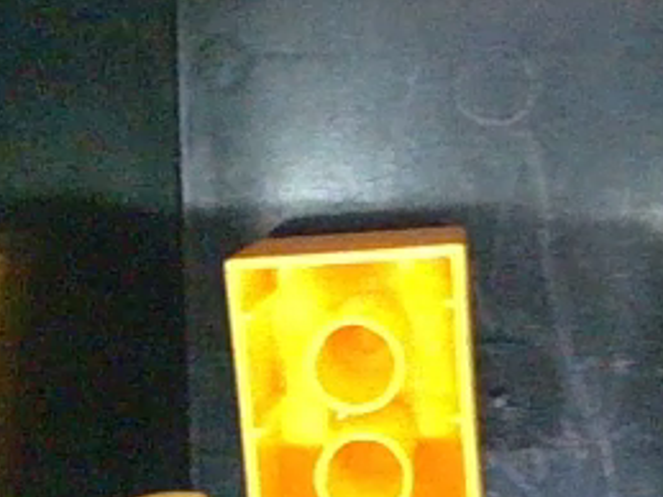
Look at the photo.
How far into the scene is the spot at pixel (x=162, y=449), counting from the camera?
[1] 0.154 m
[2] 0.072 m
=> 1
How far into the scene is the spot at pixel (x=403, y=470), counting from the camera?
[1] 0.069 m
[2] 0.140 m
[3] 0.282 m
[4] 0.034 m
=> 2
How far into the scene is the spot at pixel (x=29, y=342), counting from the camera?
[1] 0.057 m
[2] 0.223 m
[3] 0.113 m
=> 3
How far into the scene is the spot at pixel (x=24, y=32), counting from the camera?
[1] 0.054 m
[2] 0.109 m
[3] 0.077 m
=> 2
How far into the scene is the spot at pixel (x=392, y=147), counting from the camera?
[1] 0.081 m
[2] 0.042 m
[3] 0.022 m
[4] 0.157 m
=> 4
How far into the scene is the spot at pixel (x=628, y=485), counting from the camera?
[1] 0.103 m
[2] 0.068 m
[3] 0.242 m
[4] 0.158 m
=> 4
